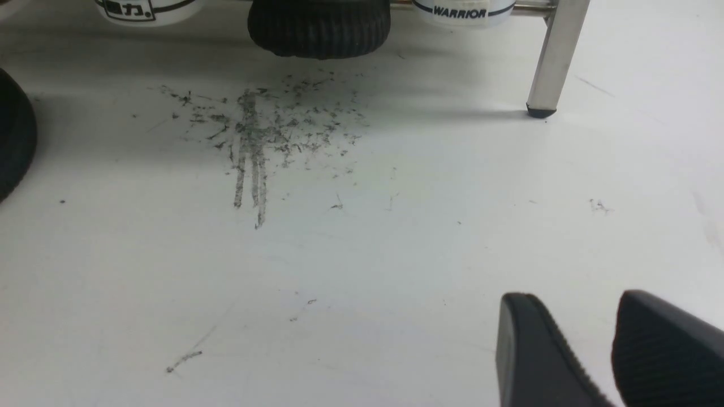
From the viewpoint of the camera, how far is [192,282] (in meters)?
0.271

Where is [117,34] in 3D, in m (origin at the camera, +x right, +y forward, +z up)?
(-0.232, 0.469, 0.163)

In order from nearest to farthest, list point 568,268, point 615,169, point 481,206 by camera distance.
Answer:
point 568,268 → point 481,206 → point 615,169

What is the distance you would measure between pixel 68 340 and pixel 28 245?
7.5 centimetres

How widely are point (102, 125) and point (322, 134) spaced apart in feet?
0.513

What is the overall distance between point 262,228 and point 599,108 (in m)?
0.282

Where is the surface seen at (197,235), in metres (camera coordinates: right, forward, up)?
(-0.101, 0.295, -0.013)

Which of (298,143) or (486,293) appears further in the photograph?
(298,143)

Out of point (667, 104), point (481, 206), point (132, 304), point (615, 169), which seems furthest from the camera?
point (667, 104)

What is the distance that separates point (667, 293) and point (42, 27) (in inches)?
21.59

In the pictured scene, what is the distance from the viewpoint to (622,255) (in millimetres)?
296

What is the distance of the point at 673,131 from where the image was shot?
38.7 centimetres

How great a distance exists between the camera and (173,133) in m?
0.364

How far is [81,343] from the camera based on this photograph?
0.243m

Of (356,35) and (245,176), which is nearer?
(356,35)

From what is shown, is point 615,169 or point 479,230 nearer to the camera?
point 479,230

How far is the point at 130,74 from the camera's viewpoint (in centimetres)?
41.9

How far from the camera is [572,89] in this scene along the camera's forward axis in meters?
0.427

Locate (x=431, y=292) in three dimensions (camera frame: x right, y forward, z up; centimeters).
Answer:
(3.1, 27.2, -4.2)

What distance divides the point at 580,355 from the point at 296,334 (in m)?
0.138

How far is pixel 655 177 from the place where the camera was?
34.8 centimetres

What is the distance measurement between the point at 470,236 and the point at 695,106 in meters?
0.251

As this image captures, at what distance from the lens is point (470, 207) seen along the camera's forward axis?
320 mm
